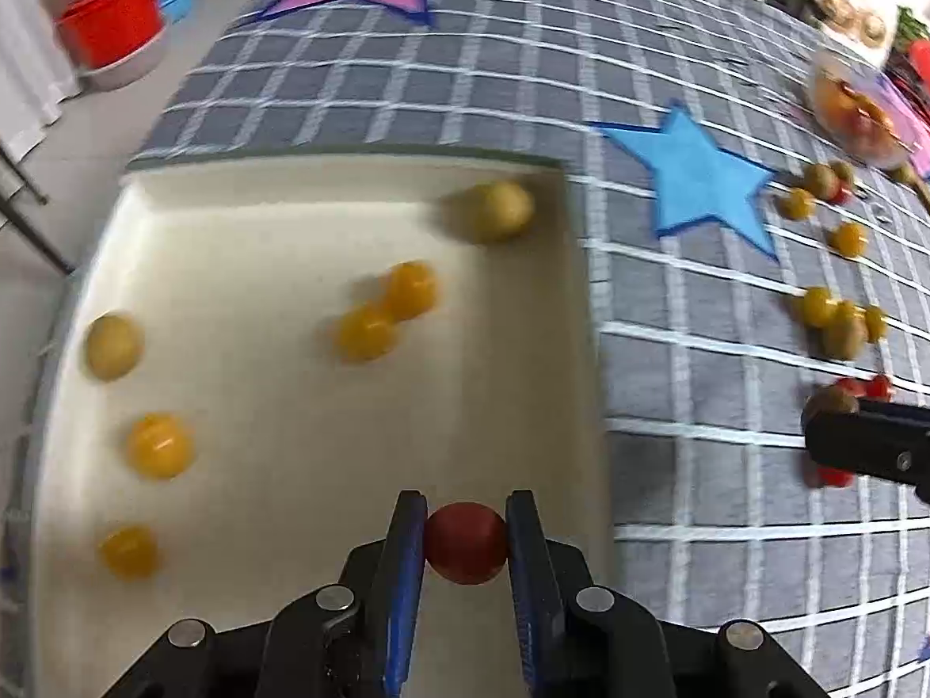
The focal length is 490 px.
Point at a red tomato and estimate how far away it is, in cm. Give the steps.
Location: (467, 543)
Endpoints: (466, 501), (466, 585)
Apparent size = 585 - 501 = 84 px
Actual size ≈ 2.0 cm
Depth = focal length × actual size / apparent size = 490 × 2.0 / 84 = 11.7 cm
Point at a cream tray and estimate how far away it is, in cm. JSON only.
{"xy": [272, 465], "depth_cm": 16.8}
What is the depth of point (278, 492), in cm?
16.5
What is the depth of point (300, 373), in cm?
18.2
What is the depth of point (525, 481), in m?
0.175
